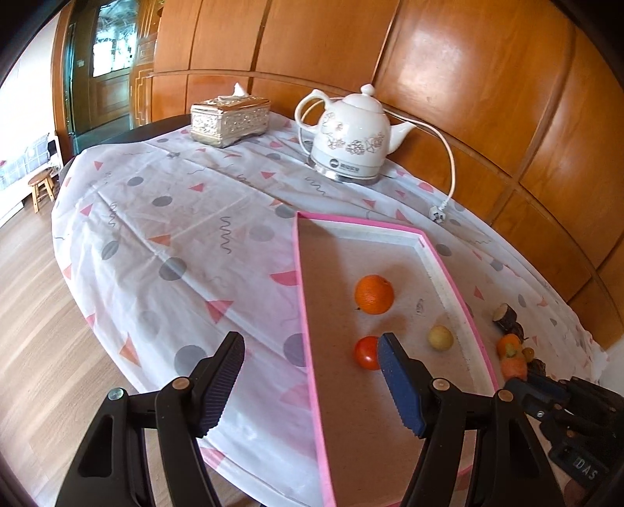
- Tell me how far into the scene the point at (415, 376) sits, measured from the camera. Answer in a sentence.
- Seen from the camera, the point at (415, 376) lies at a depth of 3.0 inches.
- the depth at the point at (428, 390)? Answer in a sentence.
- The camera is separated from the point at (428, 390) by 2.7 inches.
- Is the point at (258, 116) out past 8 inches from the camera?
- Yep.
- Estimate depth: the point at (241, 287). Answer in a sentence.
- The camera sees the point at (241, 287) at a depth of 8.6 inches.
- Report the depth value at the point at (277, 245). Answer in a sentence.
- In camera coordinates, the point at (277, 245) has a depth of 10.6 inches.
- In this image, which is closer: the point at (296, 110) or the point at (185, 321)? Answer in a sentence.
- Looking at the point at (296, 110) and the point at (185, 321), the camera sits closer to the point at (185, 321).
